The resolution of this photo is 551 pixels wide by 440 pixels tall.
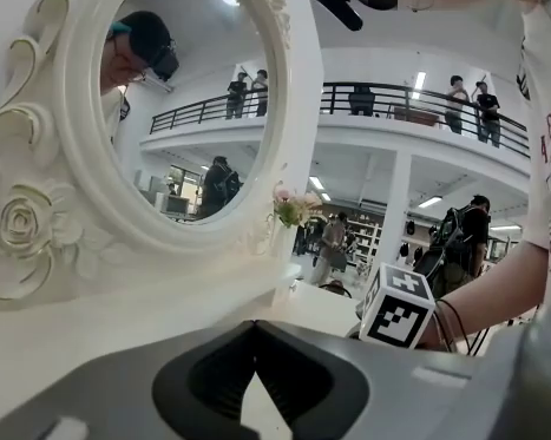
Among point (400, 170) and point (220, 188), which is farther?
point (400, 170)

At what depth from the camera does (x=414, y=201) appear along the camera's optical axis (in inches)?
154.16

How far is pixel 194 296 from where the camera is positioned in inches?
9.25

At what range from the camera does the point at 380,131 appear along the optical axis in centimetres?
257.3

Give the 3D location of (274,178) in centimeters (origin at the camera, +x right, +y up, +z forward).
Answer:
(-0.3, 12.2, 52.2)

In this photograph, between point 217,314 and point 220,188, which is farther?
point 220,188

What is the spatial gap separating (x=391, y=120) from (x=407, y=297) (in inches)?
132.17

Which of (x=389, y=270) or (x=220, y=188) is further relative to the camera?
(x=220, y=188)

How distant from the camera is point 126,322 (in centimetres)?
13.3

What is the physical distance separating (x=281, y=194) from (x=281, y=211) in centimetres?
6.7

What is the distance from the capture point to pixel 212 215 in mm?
384

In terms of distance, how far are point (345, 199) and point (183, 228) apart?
5871 millimetres

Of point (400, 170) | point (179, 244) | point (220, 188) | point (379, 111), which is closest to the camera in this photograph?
point (179, 244)

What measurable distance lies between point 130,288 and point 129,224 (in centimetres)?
9.7

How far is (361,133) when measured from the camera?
2706 mm

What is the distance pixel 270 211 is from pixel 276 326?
1.578ft

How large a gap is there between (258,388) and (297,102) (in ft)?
2.580

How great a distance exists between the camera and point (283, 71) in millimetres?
455

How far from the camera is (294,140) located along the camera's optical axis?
0.634 metres

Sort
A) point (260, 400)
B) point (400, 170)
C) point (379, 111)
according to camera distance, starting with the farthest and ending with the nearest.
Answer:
point (379, 111)
point (400, 170)
point (260, 400)

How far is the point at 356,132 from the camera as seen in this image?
273.4 cm

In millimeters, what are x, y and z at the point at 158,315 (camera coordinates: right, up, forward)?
(-137, -113, 167)

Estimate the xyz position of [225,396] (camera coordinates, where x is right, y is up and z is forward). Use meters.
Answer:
(-0.023, -0.090, 0.064)
